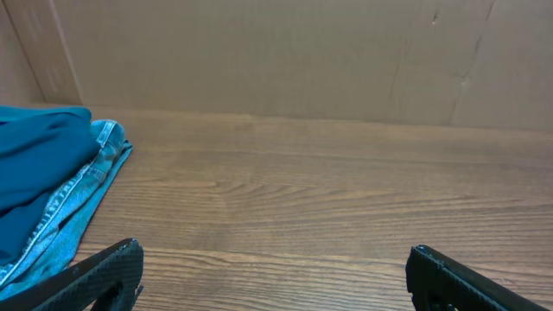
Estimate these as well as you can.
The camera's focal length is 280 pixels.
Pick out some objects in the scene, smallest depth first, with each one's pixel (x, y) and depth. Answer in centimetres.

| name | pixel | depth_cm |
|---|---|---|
| blue denim jeans | [53, 244] | 27.2 |
| teal cloth | [41, 149] | 31.4 |

